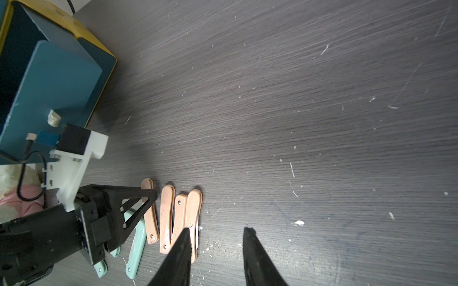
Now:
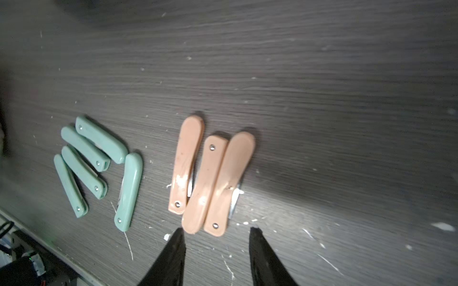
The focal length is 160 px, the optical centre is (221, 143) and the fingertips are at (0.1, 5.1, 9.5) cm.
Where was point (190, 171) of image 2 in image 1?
[169, 221]
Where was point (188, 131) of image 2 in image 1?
[165, 195]
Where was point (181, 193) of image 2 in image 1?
[166, 237]
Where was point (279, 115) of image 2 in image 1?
[211, 176]
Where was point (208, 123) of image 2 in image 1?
[176, 187]
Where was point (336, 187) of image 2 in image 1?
[247, 212]
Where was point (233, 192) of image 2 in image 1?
[196, 229]
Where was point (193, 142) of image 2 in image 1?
[169, 201]
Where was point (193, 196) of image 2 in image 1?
[173, 237]
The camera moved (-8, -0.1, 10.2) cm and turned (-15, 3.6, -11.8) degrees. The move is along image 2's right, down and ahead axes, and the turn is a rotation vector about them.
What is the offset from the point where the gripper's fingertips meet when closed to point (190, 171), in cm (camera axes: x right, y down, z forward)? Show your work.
Match in image 1: (169, 221)
Lens distortion: small
Corrected for the turn = (169, 221) rotated by (15, -3.6, 11.8) degrees = (152, 163)
Shift in x = 152 - 190 = -38 px
Pixels from centre = 152 - 221 = -69 px
Depth = (focal length * move right - pixels from centre * move ahead) / shift = (160 * (-8) - (-69) * 10.2) / (-38) = (-1280 - (-703.8)) / (-38) = -576.2 / (-38) = 15.2 cm
Right of the camera: about -3.0 cm
Down from the camera: about 2.4 cm
Offset = (right, down, depth) - fingertips = (-3.0, 2.4, 15.2) - (0.1, 5.1, 9.5) = (-3.1, -2.7, 5.7) cm
Between the fingers? no
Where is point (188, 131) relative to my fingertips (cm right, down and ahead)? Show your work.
Match in image 1: (165, 195)
Lens distortion: small
Corrected for the turn = (165, 195) rotated by (15, -3.6, 11.8) degrees = (151, 139)
Shift in x = 151 - 188 = -37 px
Pixels from centre = 151 - 221 = -70 px
Depth = (focal length * move right - pixels from centre * move ahead) / shift = (160 * (-8) - (-70) * 10.2) / (-37) = (-1280 - (-714)) / (-37) = -566 / (-37) = 15.3 cm
Right of the camera = (x - centre x) * depth / focal length = (188 - 221) * 15.3 / 160 = -3.2 cm
Down from the camera = (y - centre y) * depth / focal length = (131 - 143) * 15.3 / 160 = -1.1 cm
Offset = (right, down, depth) - fingertips = (-3.2, -1.1, 15.3) - (0.1, 5.1, 9.5) = (-3.3, -6.2, 5.8) cm
Between the fingers? no
